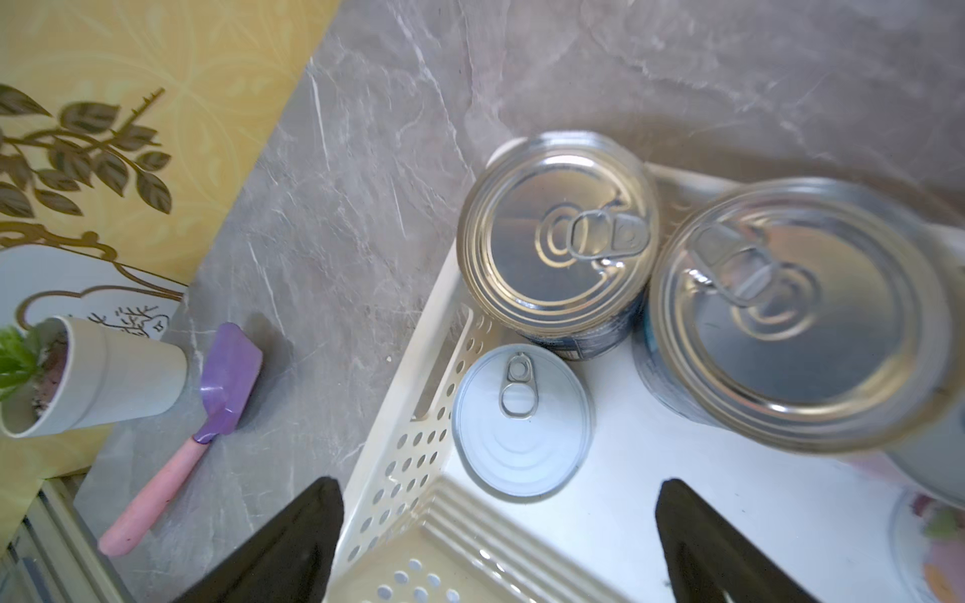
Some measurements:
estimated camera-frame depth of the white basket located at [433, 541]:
23.8 centimeters.
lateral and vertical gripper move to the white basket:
4.3 centimeters to the left and 15.8 centimeters down.
